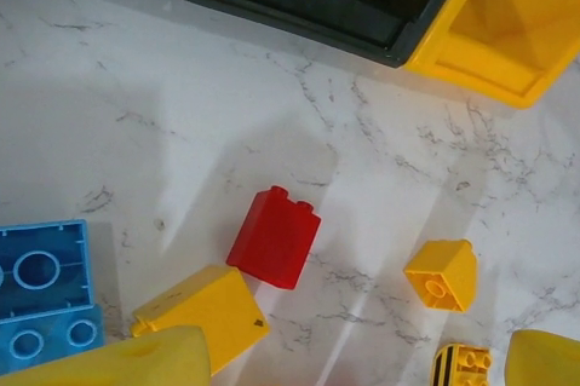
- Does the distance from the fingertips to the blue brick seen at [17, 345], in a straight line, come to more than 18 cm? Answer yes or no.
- No.
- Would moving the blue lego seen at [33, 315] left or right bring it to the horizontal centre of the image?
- Right.
